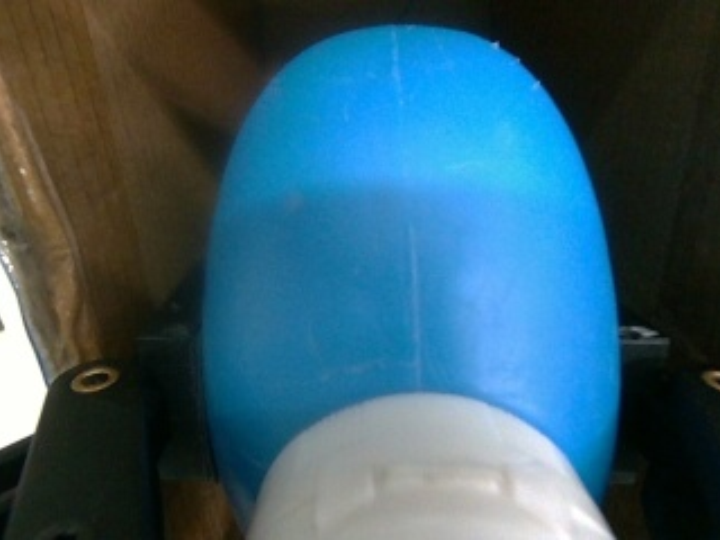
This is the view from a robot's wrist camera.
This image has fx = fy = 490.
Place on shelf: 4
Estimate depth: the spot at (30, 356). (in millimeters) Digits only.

267

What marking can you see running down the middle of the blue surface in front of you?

A thin, pale vertical line runs down the middle of it, with a break partway.

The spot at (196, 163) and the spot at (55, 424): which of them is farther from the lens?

spot at (196, 163)

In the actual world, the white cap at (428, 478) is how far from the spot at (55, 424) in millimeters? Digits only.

49

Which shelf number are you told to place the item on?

Shelf 4

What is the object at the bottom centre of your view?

A white plastic cap

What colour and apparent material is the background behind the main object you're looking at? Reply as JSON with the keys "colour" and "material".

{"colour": "brown", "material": "wood or cardboard-like"}

